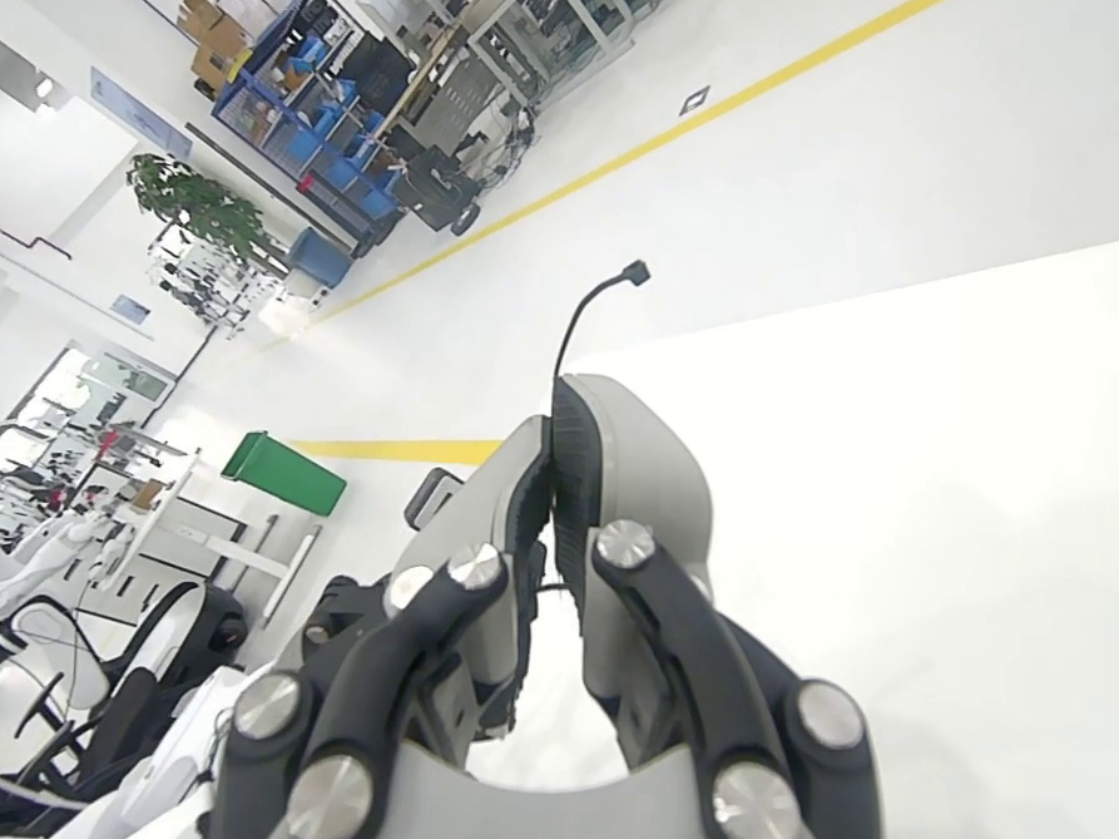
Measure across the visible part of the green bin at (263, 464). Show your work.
Physical size ≈ 49.3 cm
Opposite edges: (237, 450), (335, 504)
Size in the image = √((335 − 237)² + (504 − 450)²) = 112 px
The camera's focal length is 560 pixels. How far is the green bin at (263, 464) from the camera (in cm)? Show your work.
Distance = focal length × physical size ÷ size in the image = 560 × 49.3 ÷ 112 = 246.5 cm
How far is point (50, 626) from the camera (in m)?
2.163
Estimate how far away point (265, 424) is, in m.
4.345
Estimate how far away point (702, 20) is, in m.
2.707
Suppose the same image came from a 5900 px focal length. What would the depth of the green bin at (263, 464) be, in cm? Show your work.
Distance = focal length × physical size ÷ size in the image = 5900 × 49.3 ÷ 112 = 2597.1 cm
